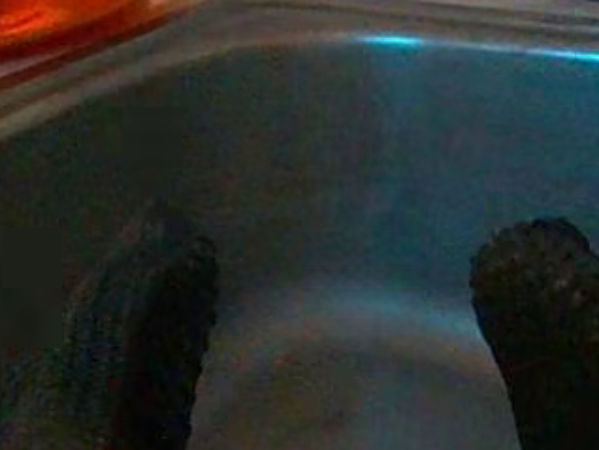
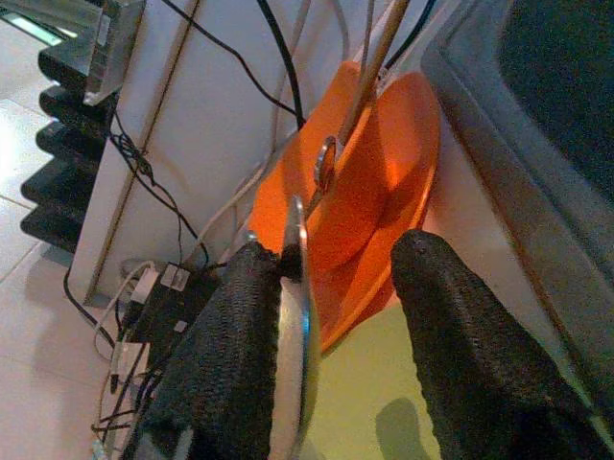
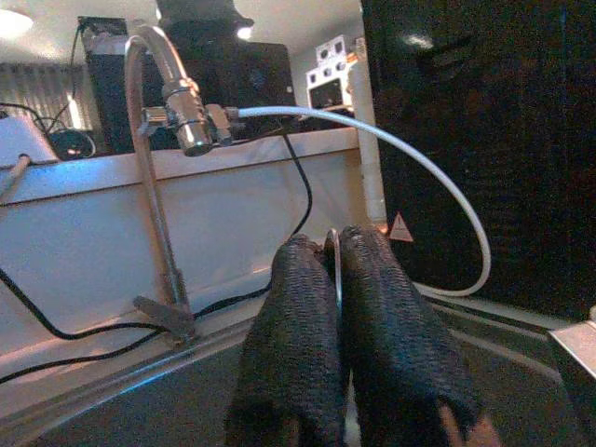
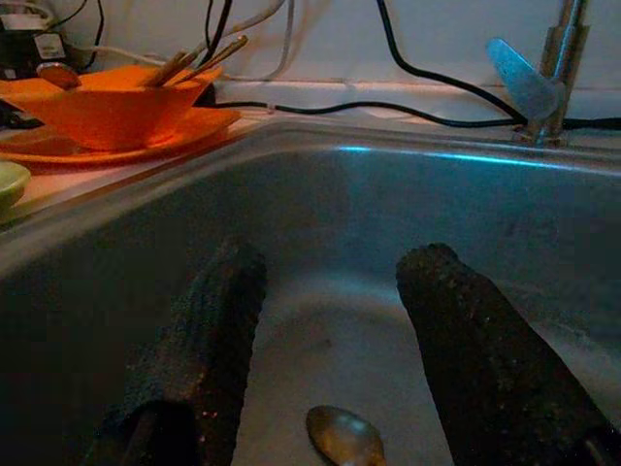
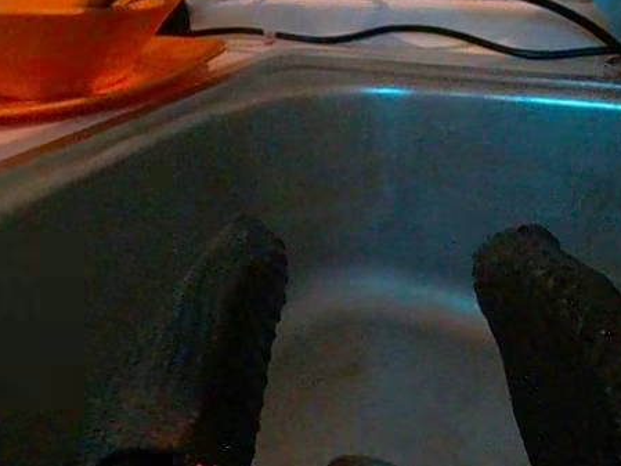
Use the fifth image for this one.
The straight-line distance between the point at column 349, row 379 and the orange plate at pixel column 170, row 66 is 24 cm.
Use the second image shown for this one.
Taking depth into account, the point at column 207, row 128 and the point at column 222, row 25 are 11 cm apart.
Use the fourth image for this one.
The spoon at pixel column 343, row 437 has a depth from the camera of 29 cm.
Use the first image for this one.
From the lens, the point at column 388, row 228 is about 39 cm away.
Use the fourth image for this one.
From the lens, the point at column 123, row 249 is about 25 cm away.
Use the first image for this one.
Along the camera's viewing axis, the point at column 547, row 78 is 33 cm out.
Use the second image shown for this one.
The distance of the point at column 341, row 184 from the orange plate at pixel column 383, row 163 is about 6 cm.
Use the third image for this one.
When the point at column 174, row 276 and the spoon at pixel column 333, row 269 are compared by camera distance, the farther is the point at column 174, row 276.
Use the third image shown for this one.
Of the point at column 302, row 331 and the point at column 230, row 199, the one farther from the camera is the point at column 230, row 199.
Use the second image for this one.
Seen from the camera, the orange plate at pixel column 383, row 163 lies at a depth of 25 cm.
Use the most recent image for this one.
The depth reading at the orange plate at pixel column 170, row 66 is 37 cm.
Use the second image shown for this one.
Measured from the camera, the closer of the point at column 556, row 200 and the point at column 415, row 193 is the point at column 556, row 200.
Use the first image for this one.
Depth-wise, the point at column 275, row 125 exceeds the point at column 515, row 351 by 27 cm.
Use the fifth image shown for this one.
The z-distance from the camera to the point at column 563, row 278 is 8 cm.
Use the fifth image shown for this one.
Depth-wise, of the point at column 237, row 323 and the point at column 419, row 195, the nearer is the point at column 237, row 323.
